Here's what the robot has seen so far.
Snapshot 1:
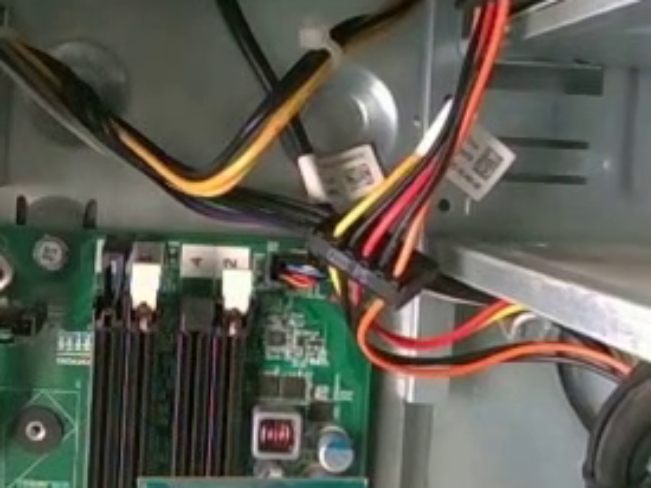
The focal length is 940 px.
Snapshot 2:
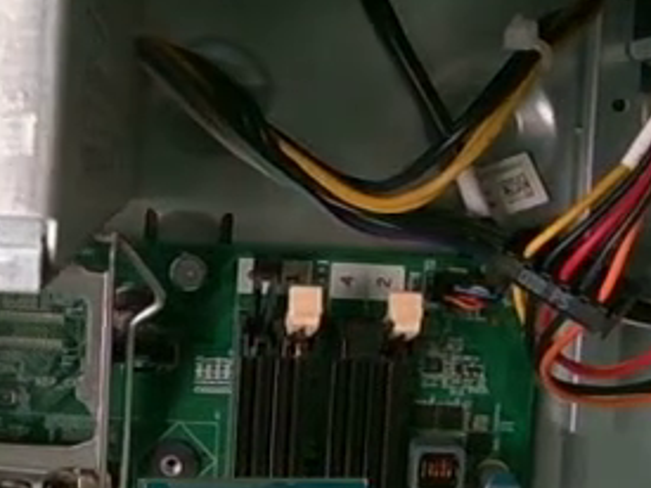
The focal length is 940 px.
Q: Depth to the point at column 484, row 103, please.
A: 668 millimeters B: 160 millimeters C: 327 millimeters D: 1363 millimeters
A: B: 160 millimeters
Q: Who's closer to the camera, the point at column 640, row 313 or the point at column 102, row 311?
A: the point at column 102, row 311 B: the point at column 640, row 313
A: A: the point at column 102, row 311
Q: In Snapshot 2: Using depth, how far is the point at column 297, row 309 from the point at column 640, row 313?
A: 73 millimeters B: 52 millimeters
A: A: 73 millimeters
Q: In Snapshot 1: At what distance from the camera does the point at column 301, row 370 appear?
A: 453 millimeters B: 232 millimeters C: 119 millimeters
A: B: 232 millimeters
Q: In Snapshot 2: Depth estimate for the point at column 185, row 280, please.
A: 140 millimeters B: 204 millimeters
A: B: 204 millimeters
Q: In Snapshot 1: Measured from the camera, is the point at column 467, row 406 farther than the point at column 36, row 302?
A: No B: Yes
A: B: Yes
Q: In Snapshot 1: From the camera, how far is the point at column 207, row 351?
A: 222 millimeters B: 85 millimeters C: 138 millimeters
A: A: 222 millimeters
